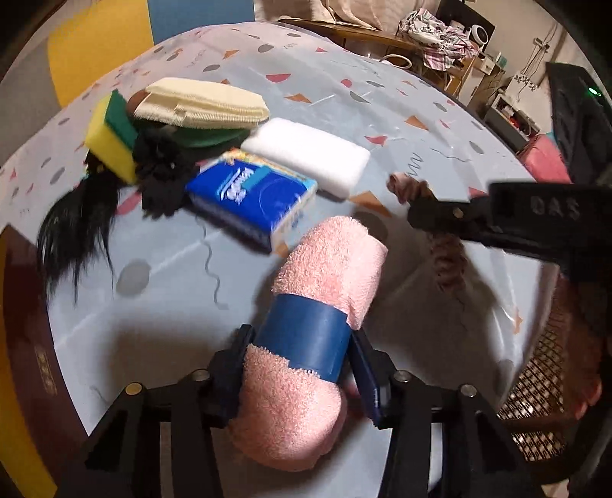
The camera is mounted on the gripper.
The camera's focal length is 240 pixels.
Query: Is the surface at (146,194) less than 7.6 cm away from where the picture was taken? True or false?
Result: false
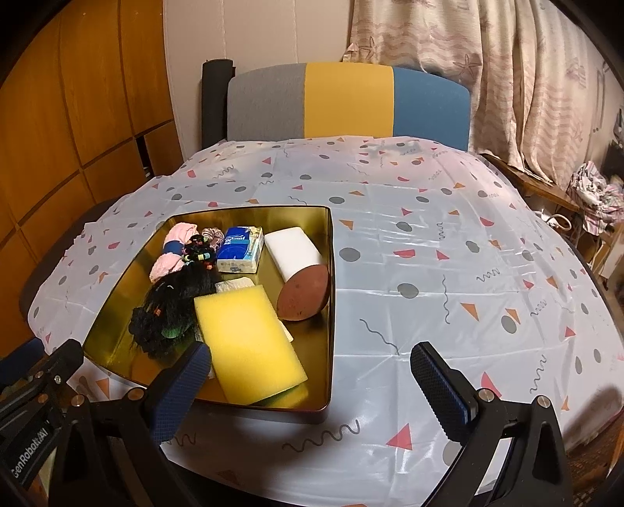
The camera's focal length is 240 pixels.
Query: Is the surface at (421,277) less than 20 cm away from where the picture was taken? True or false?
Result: false
